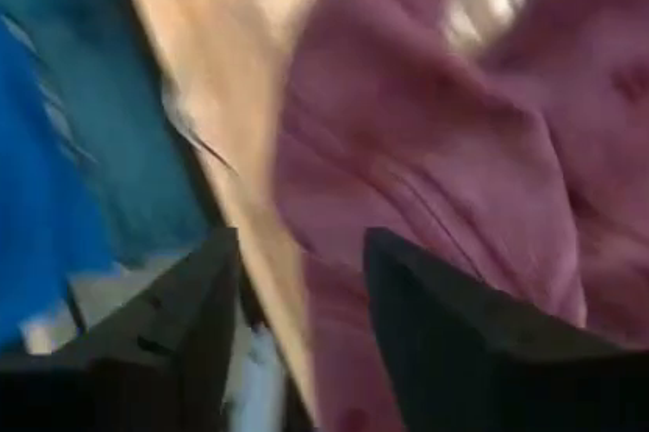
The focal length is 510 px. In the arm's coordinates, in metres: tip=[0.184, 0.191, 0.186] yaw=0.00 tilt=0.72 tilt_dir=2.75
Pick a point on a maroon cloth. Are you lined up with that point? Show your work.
Maroon cloth: at (548, 158)
Where the gripper would land if lowered vertically: (512, 169)
Error right in the picture ≈ 0.014 m
Error up in the picture ≈ 0.006 m
Picture right, in the arm's axes = (cos(yaw), sin(yaw)) = (cos(0.00), sin(0.00)) = (1.000, 0.000)
Picture up, in the arm's axes = (-sin(yaw), cos(yaw)) = (0.000, 1.000)
Move = error right * picture right + error up * picture up = 0.014 * (1.000, 0.000) + 0.006 * (0.000, 1.000) = (0.014, 0.006) m
Goal = tip + move = (0.184, 0.191) + (0.014, 0.006) = (0.198, 0.197) m
Distance to move = sqrt(0.014^2 + 0.006^2) = 0.015 m
Lined up (within 0.02 m)? 0.015 < 0.02, so yes
